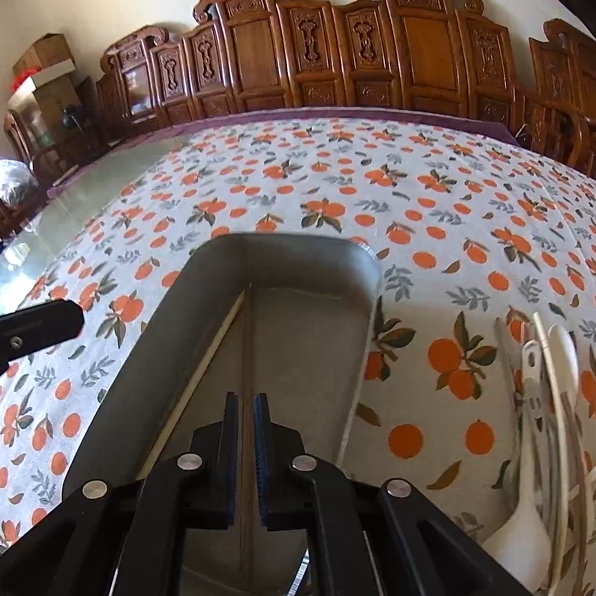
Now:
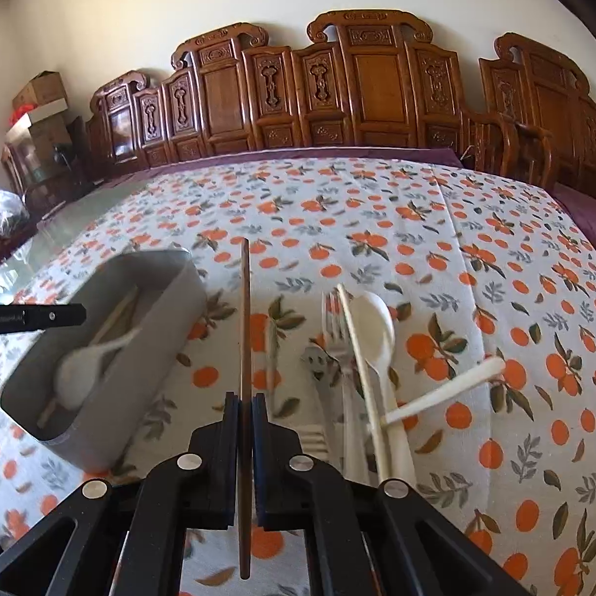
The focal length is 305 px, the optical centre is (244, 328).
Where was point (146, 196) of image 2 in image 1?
[193, 153]
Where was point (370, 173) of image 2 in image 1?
[466, 149]
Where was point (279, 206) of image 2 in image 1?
[393, 178]
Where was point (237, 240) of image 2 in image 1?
[365, 220]
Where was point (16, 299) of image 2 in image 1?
[35, 288]
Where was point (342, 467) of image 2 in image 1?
[548, 528]
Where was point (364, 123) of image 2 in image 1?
[413, 87]
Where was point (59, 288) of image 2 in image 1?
[99, 275]
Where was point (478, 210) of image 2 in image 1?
[579, 213]
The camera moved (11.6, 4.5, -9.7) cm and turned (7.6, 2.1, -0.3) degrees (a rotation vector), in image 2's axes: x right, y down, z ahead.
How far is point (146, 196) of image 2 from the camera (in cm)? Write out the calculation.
Match in image 1: (193, 153)
Lens distortion: too large to triangulate
Depth ≈ 64.9 cm
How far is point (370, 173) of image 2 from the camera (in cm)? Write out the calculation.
Match in image 1: (466, 149)
Lens distortion: too large to triangulate
Depth ≈ 46.9 cm
